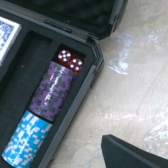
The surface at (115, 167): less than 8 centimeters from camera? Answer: no
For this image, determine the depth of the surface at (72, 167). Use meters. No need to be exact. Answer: 0.34
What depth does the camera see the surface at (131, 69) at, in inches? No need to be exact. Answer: 14
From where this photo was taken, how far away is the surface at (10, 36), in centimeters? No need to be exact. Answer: 32
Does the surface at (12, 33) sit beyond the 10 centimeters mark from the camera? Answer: yes
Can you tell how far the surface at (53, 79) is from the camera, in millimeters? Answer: 296
